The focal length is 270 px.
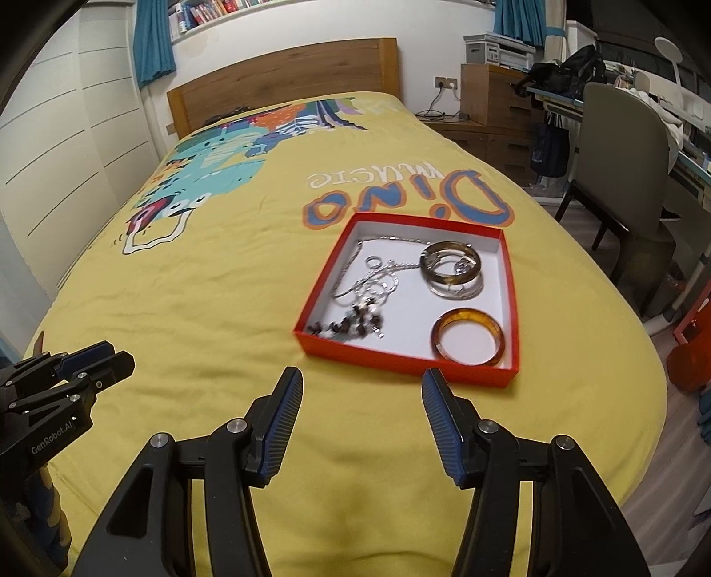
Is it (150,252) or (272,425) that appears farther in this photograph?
(150,252)

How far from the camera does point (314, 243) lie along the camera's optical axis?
37.9 centimetres

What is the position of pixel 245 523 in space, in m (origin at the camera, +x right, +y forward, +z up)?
(-0.025, 0.040, -0.047)

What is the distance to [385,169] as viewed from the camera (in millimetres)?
546

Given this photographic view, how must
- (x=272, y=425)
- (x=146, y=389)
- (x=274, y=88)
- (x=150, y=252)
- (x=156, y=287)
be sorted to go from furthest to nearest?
(x=274, y=88)
(x=150, y=252)
(x=156, y=287)
(x=146, y=389)
(x=272, y=425)

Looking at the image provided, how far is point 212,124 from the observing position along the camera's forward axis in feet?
3.911

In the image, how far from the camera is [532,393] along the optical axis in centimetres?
20.6

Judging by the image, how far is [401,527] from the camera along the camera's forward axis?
0.148 meters

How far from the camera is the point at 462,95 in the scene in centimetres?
139.8

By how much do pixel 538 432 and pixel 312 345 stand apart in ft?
0.723

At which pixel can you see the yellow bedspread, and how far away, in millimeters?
(231, 283), 341 millimeters

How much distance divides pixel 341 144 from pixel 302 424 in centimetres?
79.1

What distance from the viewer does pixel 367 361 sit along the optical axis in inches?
9.40

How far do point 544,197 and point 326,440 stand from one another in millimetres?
1925

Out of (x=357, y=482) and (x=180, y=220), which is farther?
(x=180, y=220)

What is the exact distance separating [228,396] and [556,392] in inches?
12.43

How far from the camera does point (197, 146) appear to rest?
110.0cm

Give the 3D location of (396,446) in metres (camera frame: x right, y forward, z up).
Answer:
(0.027, 0.191, -0.111)
